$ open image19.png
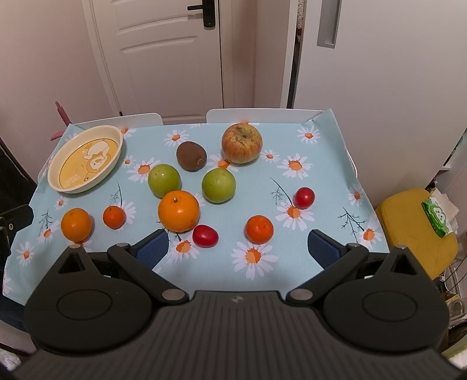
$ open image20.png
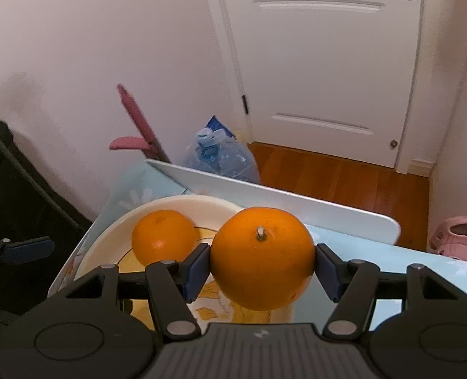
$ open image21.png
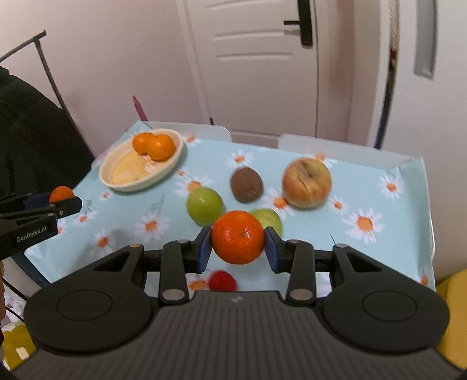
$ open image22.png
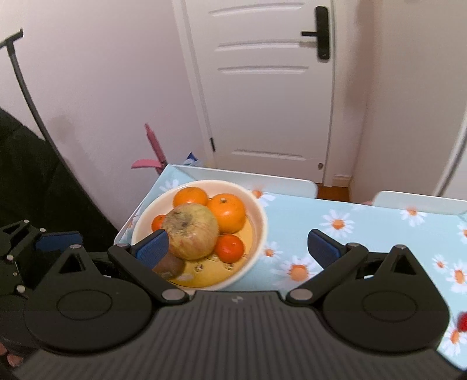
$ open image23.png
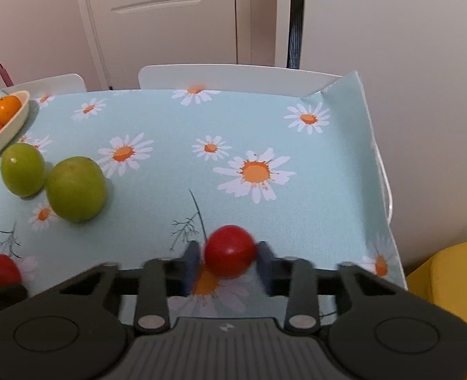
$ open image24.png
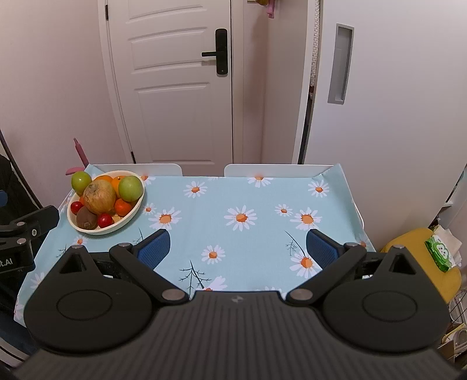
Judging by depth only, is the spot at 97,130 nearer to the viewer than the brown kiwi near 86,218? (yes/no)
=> no
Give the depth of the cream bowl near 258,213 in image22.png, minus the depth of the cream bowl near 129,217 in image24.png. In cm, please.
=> -7cm
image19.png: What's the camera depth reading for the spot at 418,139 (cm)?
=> 59cm
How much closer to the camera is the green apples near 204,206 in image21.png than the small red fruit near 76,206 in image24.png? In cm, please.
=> 10cm
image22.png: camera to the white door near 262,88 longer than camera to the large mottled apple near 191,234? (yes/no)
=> yes
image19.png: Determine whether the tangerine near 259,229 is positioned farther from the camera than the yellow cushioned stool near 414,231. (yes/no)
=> no
